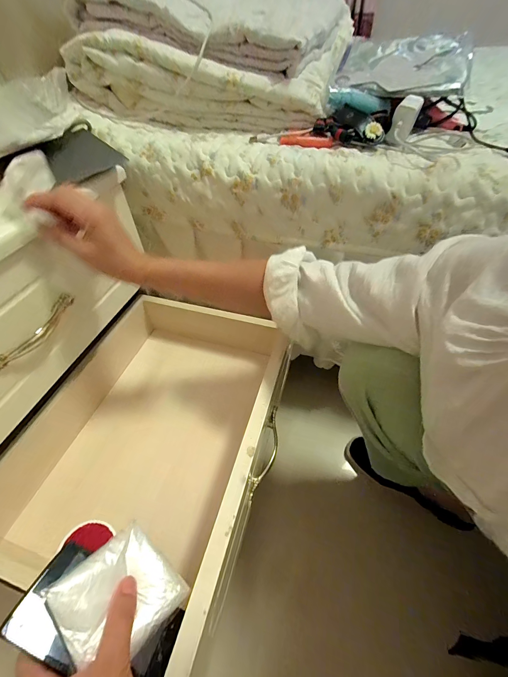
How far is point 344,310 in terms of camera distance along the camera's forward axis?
0.278 meters

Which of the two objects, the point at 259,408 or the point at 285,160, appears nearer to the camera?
the point at 259,408

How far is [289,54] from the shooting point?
16.80 inches

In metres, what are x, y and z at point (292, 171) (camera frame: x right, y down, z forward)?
(0.057, -0.247, 0.417)

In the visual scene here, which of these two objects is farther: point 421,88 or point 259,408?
point 421,88

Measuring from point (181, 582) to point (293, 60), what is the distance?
0.692m

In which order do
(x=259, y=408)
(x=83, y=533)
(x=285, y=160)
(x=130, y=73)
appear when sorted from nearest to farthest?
(x=83, y=533), (x=259, y=408), (x=285, y=160), (x=130, y=73)

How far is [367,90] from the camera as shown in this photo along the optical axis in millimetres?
485

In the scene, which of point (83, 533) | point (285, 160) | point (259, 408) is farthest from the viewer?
point (285, 160)

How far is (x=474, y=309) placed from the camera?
0.179m

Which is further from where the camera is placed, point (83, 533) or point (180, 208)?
point (180, 208)

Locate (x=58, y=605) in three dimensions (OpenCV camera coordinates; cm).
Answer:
(-15.1, 20.7, 21.8)

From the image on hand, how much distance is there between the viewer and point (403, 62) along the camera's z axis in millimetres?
492

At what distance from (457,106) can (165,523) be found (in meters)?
0.813

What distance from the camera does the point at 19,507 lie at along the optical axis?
1.163 ft

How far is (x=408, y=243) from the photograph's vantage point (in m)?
0.419

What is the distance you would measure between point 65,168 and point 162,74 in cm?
21.9

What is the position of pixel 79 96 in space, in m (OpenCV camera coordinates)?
(-0.312, -0.434, 0.505)

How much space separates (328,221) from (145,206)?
1.029 feet

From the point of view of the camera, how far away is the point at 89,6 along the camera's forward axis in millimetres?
458

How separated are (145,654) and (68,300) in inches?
14.89

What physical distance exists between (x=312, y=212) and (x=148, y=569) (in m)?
0.484

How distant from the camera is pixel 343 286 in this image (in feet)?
0.958
